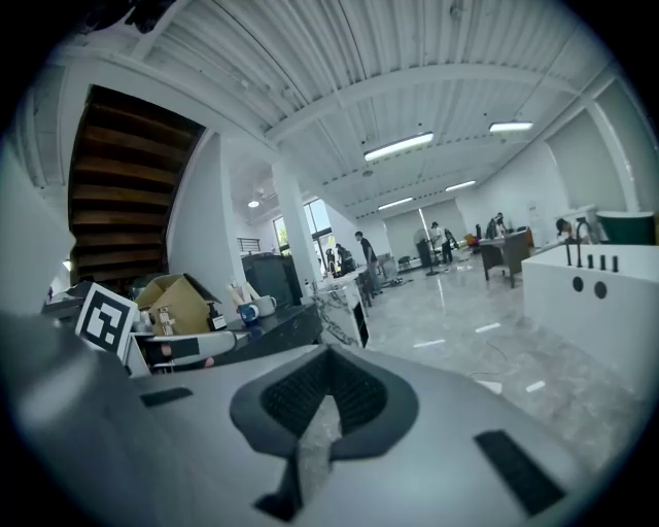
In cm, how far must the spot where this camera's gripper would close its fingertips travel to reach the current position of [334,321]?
129.3

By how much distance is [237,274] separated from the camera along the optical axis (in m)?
1.110

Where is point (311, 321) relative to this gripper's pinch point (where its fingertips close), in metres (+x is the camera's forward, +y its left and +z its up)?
(0.558, 0.080, -0.194)

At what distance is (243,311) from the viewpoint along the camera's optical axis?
22.97 inches

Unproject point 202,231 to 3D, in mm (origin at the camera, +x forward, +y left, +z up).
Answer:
(1238, 1252, 343)

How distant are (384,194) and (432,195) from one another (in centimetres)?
172.9

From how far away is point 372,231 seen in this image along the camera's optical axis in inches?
204.09

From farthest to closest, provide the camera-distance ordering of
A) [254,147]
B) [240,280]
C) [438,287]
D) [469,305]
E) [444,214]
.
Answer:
1. [444,214]
2. [438,287]
3. [469,305]
4. [254,147]
5. [240,280]

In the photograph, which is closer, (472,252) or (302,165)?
(302,165)

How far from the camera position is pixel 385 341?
166.8 cm

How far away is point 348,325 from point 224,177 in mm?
1731

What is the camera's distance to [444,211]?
438.6cm

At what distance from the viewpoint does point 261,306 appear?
0.685m

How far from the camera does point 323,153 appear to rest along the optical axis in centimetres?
232.0

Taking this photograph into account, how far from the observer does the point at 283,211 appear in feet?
6.172

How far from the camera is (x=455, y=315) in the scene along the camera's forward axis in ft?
5.277

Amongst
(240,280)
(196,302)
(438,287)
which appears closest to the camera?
(196,302)

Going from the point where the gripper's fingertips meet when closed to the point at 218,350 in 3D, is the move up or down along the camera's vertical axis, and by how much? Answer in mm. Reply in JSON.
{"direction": "down", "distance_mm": 47}

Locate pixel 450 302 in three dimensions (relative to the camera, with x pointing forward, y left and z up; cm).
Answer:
(203.6, -185.4, -55.8)

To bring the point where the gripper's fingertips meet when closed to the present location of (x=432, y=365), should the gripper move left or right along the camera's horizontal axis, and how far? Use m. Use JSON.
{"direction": "right", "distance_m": 0.844}

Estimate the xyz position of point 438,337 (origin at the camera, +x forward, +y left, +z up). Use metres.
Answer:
(1.363, -1.126, -0.747)

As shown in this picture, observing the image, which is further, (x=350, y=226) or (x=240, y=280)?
(x=350, y=226)

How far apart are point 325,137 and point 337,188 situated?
55.55 inches

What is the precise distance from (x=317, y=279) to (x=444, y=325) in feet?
5.277

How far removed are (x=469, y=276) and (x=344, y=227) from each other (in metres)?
3.795

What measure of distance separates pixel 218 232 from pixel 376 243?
4.807 m

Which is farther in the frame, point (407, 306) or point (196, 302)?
point (407, 306)
